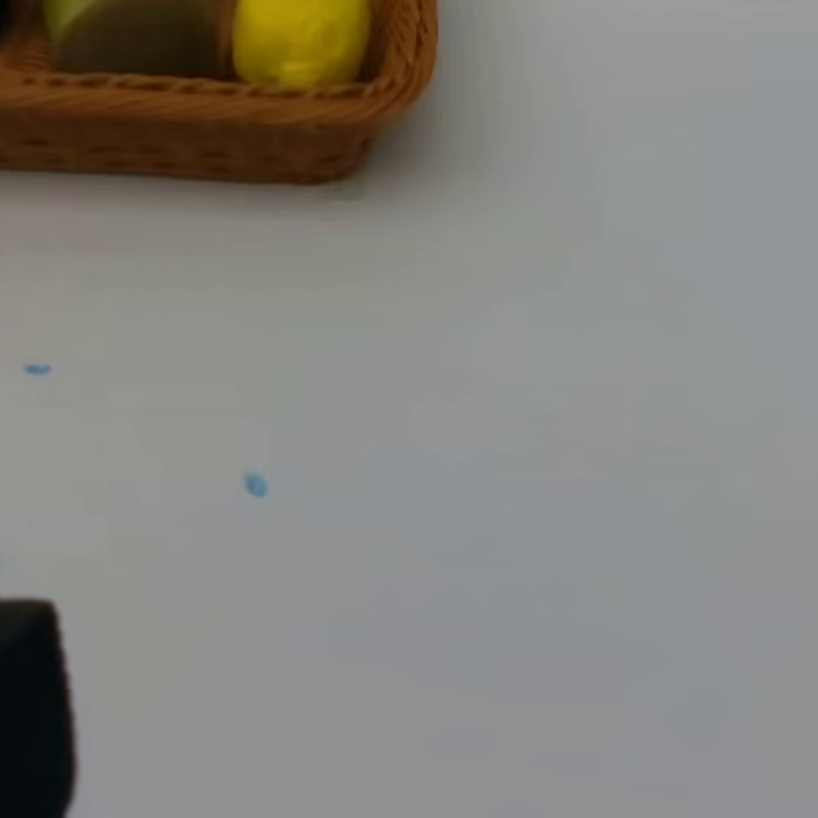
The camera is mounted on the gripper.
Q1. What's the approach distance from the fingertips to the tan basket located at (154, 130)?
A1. That'd be 15.7 in.

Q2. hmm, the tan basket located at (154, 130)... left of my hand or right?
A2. For the tan basket located at (154, 130), it's left.

